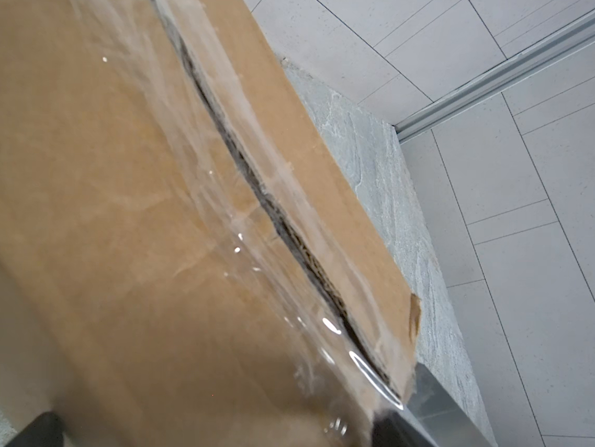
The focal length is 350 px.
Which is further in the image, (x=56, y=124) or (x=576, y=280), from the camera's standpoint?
(x=576, y=280)

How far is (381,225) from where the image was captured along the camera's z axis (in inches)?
22.92

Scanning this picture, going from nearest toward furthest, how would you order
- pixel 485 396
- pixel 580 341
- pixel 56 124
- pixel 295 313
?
pixel 56 124, pixel 295 313, pixel 580 341, pixel 485 396

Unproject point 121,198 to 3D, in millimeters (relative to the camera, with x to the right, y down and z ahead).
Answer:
(-41, -5, 74)

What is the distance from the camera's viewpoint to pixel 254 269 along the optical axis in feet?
0.322

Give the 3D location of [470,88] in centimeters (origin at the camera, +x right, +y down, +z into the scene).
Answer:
(31.2, -23.8, 76.0)

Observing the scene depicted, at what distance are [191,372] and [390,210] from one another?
1.899 feet

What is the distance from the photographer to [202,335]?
3.18 inches

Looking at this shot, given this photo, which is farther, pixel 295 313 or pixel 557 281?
pixel 557 281

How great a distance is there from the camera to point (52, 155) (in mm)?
64

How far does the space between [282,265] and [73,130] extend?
6.6 cm

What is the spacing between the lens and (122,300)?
69mm

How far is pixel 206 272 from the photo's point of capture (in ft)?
0.283

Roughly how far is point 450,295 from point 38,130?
2.579 feet

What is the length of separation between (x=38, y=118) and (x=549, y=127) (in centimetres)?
80.1

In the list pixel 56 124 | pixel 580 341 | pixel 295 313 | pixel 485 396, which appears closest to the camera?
pixel 56 124

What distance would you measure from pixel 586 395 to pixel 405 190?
1.260 ft

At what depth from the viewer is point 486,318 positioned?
0.724 meters

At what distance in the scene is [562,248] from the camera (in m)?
0.679

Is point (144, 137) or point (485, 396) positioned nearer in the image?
point (144, 137)

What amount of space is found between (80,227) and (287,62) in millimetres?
518

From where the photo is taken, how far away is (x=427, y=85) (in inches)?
28.95

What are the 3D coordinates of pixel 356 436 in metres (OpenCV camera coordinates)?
(0.015, 0.055, 0.102)
